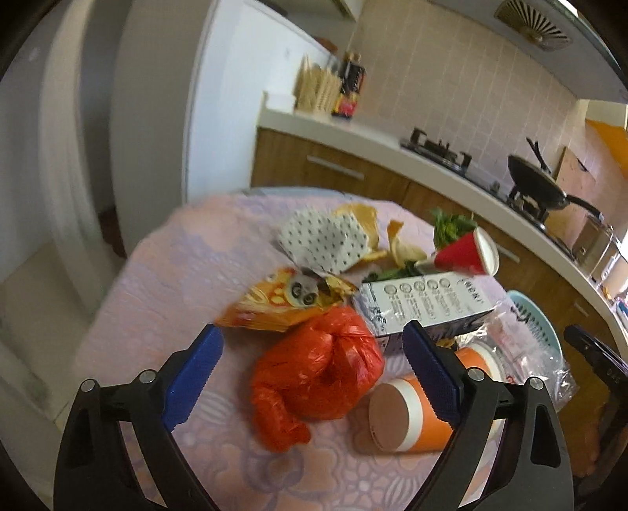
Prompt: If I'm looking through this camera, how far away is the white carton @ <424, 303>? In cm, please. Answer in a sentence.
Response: The range from the camera to the white carton @ <424, 303> is 18.8 cm.

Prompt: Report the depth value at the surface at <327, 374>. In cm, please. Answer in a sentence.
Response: The surface at <327, 374> has a depth from the camera of 13.7 cm.

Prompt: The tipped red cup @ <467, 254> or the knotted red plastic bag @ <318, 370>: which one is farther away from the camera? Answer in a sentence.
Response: Given the tipped red cup @ <467, 254> and the knotted red plastic bag @ <318, 370>, the farther one from the lens is the tipped red cup.

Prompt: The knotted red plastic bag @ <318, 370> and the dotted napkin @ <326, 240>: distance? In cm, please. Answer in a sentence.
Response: Taking depth into account, the knotted red plastic bag @ <318, 370> and the dotted napkin @ <326, 240> are 14.6 cm apart.

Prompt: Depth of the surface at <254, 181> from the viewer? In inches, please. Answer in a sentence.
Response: In this image, the depth of the surface at <254, 181> is roughly 25.0 in.

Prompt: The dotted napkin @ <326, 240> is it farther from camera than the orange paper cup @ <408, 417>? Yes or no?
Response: Yes

